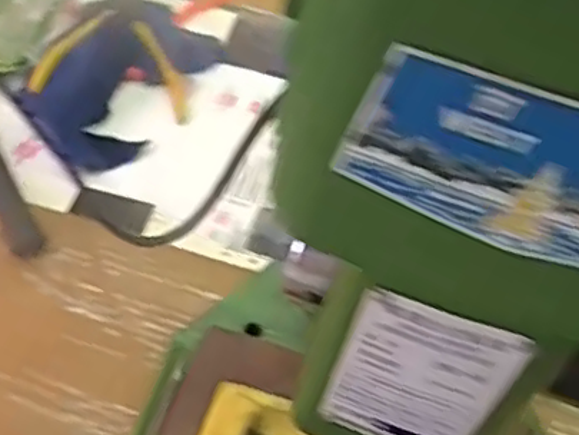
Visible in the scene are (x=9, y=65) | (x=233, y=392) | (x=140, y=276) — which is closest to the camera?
(x=233, y=392)

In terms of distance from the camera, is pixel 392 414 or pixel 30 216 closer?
pixel 392 414

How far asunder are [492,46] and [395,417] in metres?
0.132

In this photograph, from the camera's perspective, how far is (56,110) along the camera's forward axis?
1.948 ft

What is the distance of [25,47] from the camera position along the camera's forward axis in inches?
24.05

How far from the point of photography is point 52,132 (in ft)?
1.940

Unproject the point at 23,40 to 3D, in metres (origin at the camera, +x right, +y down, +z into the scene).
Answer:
(-0.207, -0.138, 0.617)

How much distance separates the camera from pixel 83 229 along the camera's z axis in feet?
1.748

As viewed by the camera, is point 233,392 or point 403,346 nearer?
point 403,346

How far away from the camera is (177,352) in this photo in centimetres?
44.5

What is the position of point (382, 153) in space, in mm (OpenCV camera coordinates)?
(17, -12, 156)

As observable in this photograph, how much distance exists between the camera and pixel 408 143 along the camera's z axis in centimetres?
15.3

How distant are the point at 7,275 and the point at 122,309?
77 mm

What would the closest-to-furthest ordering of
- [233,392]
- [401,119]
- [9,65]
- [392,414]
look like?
[401,119] → [392,414] → [233,392] → [9,65]

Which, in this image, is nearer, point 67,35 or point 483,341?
point 483,341

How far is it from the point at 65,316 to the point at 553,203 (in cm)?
39.2

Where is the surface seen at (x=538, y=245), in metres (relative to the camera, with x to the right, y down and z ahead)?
(0.046, 0.005, 0.159)

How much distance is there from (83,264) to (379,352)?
13.16 inches

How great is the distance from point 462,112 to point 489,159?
1.1cm

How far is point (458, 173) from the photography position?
0.502 ft

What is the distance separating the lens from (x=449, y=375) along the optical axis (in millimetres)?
217

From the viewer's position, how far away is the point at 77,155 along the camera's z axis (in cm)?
57.9

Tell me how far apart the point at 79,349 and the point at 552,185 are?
0.383 meters
